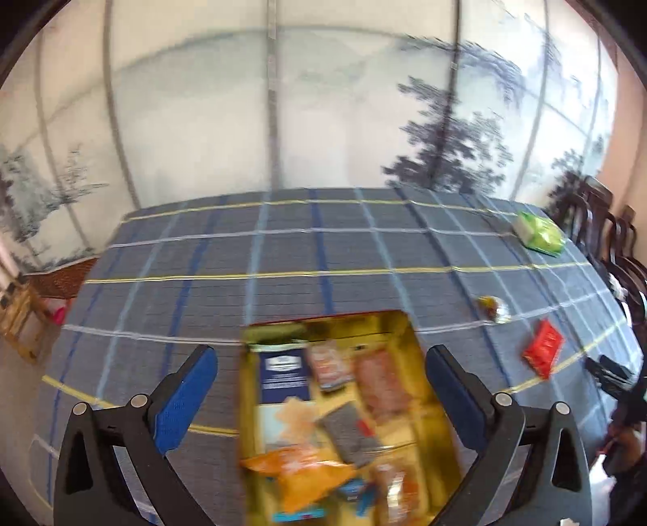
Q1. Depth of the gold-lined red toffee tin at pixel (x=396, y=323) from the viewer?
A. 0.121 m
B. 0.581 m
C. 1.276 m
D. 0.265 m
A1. D

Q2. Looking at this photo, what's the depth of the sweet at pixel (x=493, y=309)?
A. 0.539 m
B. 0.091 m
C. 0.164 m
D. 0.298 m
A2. D

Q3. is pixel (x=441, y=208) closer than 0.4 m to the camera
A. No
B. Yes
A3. A

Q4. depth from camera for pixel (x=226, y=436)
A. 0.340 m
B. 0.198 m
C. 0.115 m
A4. B

